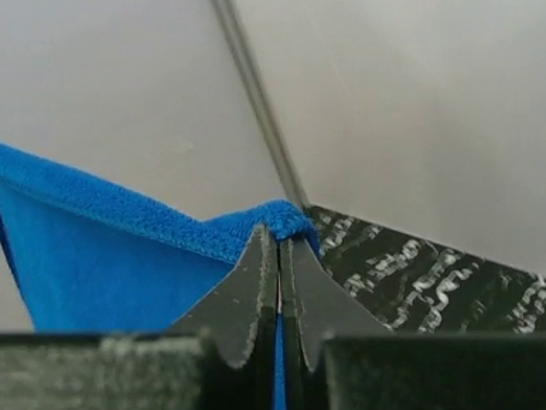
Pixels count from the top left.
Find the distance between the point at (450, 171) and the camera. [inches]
The distance from the camera to the point at (450, 171) comes out to 34.1in.

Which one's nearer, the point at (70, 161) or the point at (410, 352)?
Between the point at (410, 352) and the point at (70, 161), the nearer to the camera turns out to be the point at (410, 352).

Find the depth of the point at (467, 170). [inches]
Measured from the camera, the point at (467, 170) is 33.1in away.

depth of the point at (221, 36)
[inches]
Judging by eye, the point at (221, 36) is 39.1in from the camera.

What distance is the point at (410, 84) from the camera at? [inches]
Judging by eye, the point at (410, 84) is 31.7in from the camera.

